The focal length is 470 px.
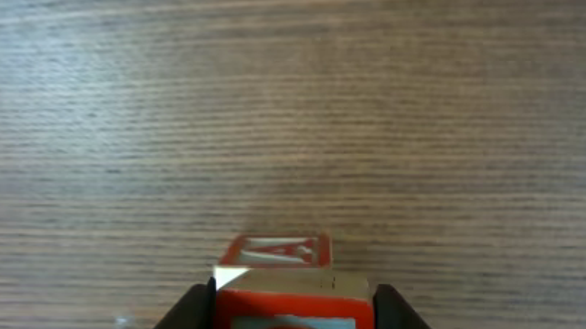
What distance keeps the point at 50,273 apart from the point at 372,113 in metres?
0.118

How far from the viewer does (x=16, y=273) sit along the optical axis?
0.159m

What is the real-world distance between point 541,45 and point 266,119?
0.085m

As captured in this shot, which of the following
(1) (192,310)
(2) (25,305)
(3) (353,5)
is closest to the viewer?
(1) (192,310)

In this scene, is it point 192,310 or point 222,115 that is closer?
point 192,310

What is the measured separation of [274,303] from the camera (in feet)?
0.275

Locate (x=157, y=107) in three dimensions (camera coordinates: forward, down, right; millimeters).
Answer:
(148, -18, -43)

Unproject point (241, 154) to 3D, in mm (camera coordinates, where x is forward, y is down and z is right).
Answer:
(148, -3, -16)

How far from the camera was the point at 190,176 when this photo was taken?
15.0 centimetres

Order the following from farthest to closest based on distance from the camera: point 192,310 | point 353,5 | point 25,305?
1. point 25,305
2. point 353,5
3. point 192,310

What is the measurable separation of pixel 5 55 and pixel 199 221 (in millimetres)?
83

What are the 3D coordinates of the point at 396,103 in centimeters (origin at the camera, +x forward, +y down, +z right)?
(14.2, -1.9, 3.1)

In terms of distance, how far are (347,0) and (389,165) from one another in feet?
0.170

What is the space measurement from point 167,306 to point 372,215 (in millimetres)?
73

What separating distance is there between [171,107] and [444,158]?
8.6 cm

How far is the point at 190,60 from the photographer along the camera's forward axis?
0.145 m

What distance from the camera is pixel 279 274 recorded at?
102mm

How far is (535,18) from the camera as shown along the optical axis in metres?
0.136

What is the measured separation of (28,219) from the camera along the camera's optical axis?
6.15 inches

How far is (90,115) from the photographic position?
150 mm

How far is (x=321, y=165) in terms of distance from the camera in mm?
146
